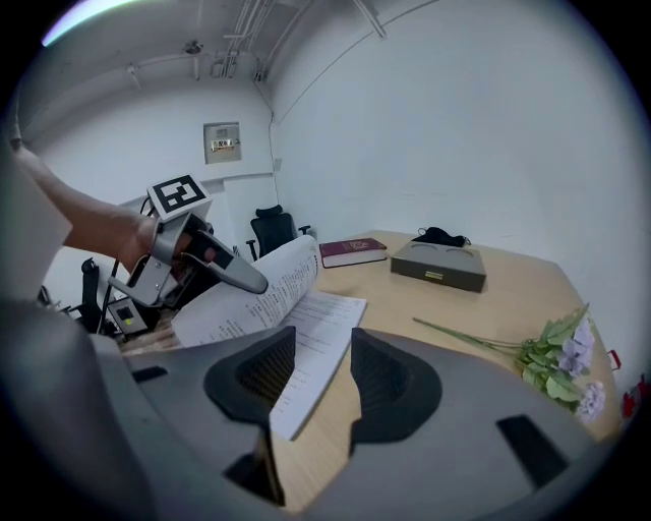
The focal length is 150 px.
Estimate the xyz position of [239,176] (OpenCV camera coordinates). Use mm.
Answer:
(-1076, -1001, 1680)

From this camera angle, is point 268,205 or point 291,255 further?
point 268,205

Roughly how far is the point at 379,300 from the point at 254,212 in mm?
2001

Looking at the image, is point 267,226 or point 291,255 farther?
point 267,226

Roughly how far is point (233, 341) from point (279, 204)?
7.292 ft

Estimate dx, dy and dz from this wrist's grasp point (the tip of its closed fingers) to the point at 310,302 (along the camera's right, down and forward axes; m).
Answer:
(-0.021, 0.044, 0.198)

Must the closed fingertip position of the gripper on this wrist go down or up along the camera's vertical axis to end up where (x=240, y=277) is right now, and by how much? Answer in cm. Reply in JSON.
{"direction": "up", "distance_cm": 2.8}

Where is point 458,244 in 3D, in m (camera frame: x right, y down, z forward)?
(0.562, -0.045, 0.524)

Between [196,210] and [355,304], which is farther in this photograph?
[355,304]

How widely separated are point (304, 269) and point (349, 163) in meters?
1.012

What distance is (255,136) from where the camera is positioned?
1.627 metres

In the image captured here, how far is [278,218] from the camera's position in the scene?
186.7 cm

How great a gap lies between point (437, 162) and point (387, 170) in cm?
29.1

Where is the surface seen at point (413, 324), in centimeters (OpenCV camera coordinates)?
(15.3, 11.8, 22.9)

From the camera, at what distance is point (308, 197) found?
1480 mm

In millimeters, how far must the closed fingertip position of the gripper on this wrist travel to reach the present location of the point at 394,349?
59

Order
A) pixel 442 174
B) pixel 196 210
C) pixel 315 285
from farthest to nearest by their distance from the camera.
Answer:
1. pixel 442 174
2. pixel 315 285
3. pixel 196 210

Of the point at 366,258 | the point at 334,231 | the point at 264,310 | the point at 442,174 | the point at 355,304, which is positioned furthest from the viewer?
the point at 334,231

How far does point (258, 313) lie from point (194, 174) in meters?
2.110

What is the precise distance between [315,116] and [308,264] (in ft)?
4.792

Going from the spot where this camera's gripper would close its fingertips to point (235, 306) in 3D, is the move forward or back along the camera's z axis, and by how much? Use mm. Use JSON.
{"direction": "forward", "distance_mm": 47}

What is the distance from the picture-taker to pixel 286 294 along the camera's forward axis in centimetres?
21.1

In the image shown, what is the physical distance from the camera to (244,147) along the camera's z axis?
1595mm

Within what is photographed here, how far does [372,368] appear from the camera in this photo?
0.070 meters

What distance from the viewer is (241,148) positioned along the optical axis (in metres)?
1.580

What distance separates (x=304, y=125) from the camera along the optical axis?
120.4cm

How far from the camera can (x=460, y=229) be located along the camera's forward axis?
0.574 meters
